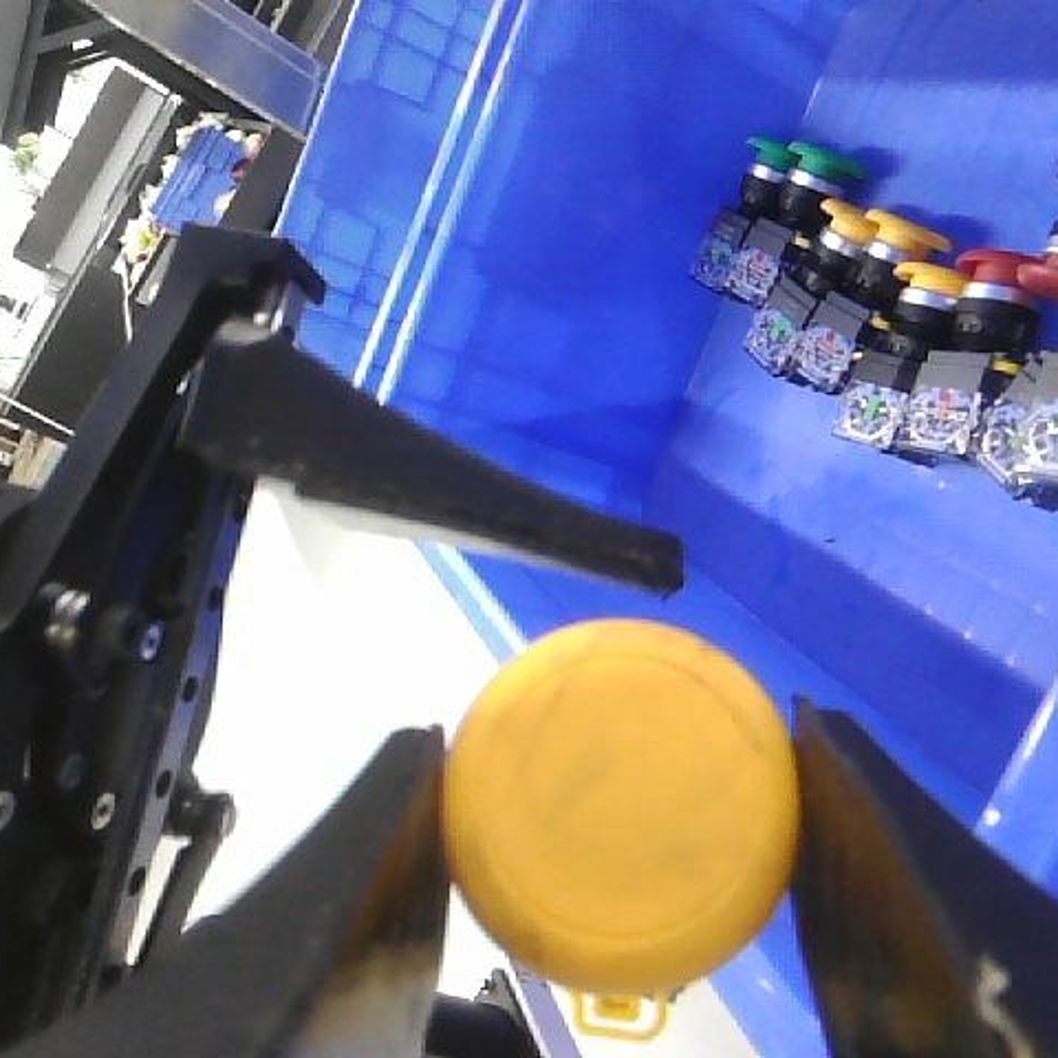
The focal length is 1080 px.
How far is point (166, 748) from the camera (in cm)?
17.4
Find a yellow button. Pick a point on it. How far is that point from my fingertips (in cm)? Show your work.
Where the fingertips would meet: pixel (627, 801), depth ≈ 11.7 cm
Yellow button: pixel (622, 772), depth ≈ 10.9 cm
Ahead = object depth − fingertip depth = 10.9 − 11.7 = -0.8 cm
Right of the fingertips ≈ -0.1 cm
Down from the fingertips ≈ -0.5 cm
Distance = √(ahead² + right² + down²) = √((-0.8)² + (-0.1)² + (-0.5)²) = 0.9 cm
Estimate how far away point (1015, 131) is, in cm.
43.9
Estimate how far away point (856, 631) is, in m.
0.449
